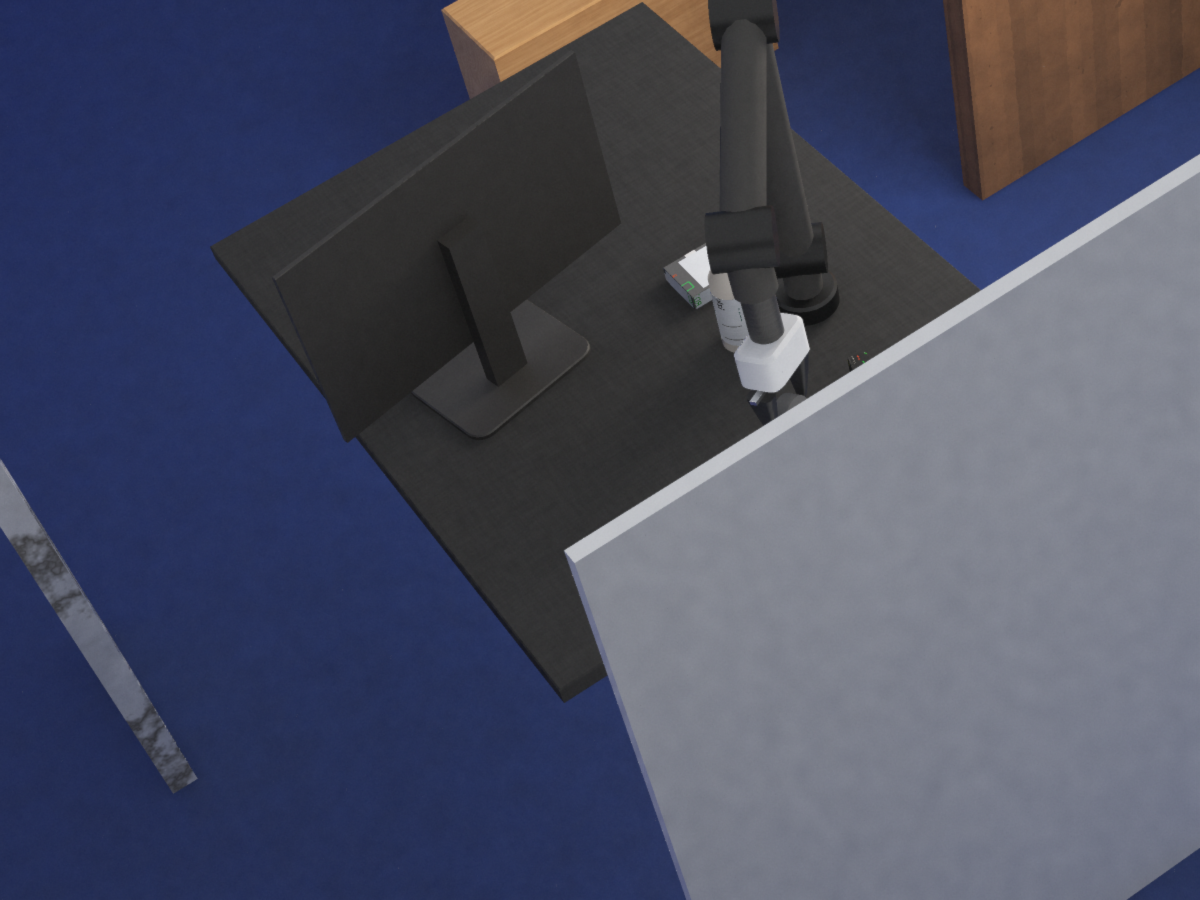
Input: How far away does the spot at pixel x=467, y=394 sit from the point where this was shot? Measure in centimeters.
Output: 312 centimeters.
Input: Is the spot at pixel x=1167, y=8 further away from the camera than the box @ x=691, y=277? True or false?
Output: True.
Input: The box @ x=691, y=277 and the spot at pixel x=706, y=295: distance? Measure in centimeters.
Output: 4 centimeters.
